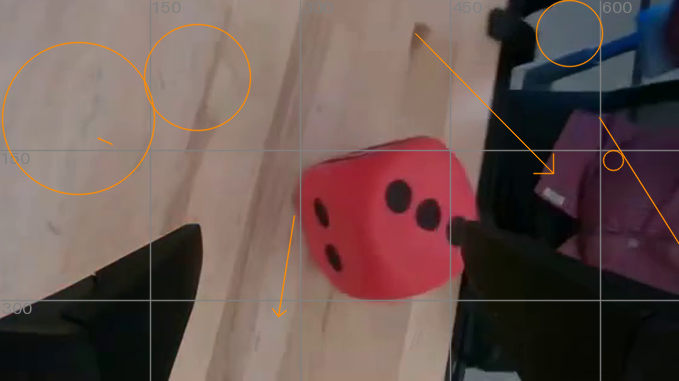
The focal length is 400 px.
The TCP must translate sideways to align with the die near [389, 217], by 36 mm to the right.
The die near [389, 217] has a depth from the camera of 190 mm.
